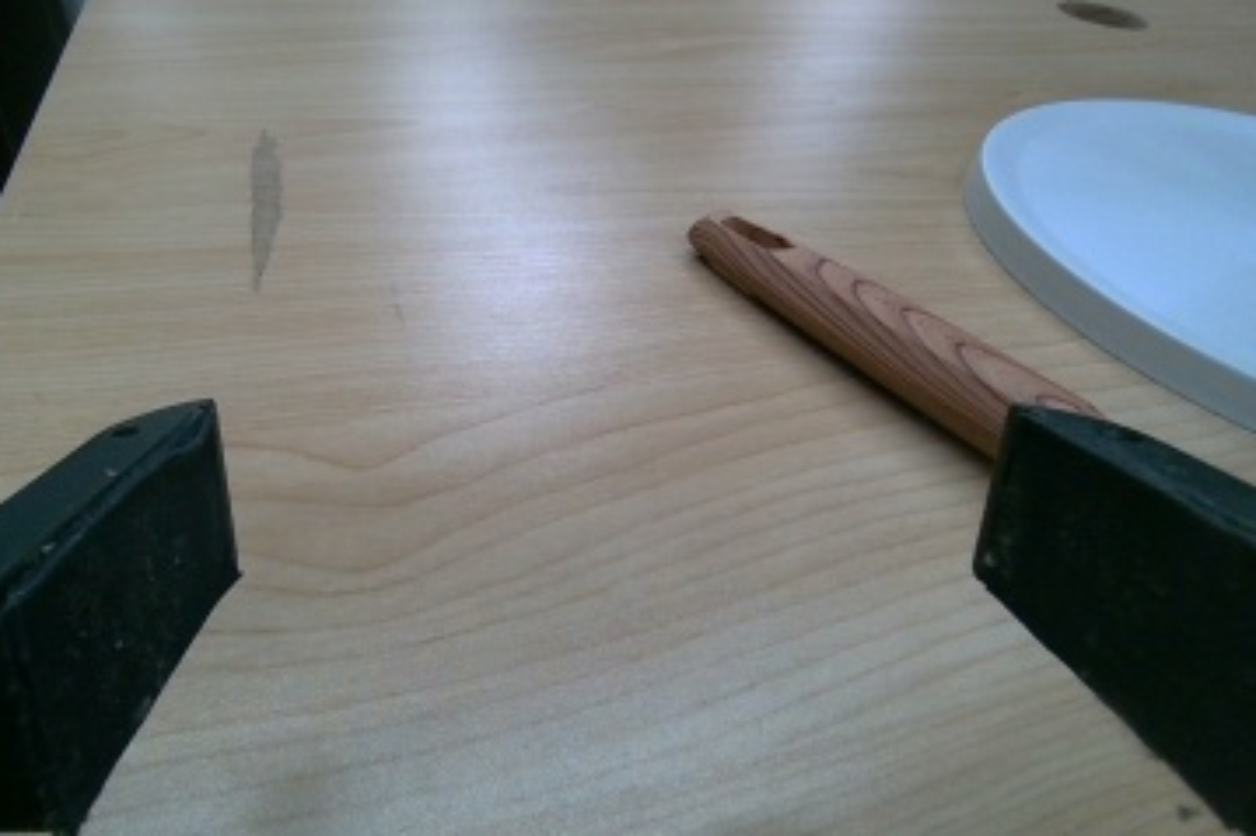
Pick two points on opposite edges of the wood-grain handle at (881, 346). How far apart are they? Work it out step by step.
Actual span ~ 1.9 cm
Edges: (866, 373), (906, 303)
Span in the image = sqrt((906 - 866)**2 + (373 - 303)**2) = 81 px
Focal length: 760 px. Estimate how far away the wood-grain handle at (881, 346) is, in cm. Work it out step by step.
Depth = focal length * actual span / span in the image = 760 * 1.9 / 81 = 17.8 cm
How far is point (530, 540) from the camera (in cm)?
14.7
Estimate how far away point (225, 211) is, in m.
0.223
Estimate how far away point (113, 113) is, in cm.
26.1
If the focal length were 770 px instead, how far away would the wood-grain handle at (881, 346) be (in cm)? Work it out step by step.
Depth = focal length * actual span / span in the image = 770 * 1.9 / 81 = 18.1 cm
